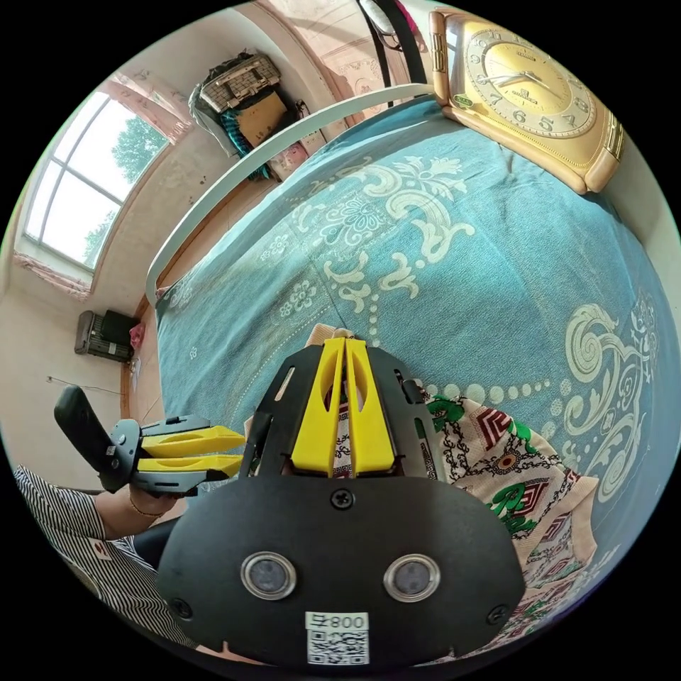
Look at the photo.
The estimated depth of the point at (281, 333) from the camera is 236 millimetres.
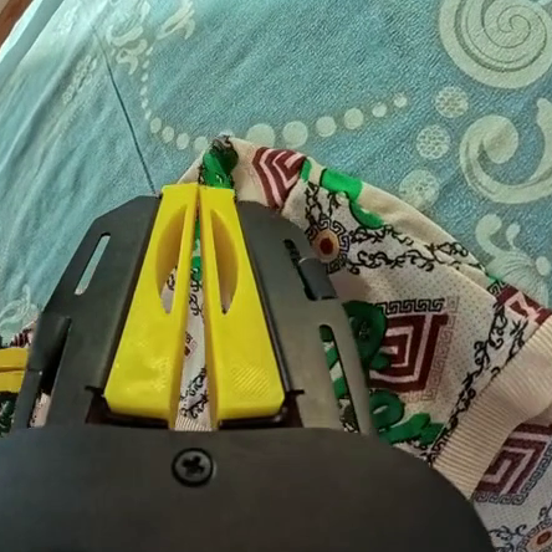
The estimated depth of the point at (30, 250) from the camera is 265 millimetres.
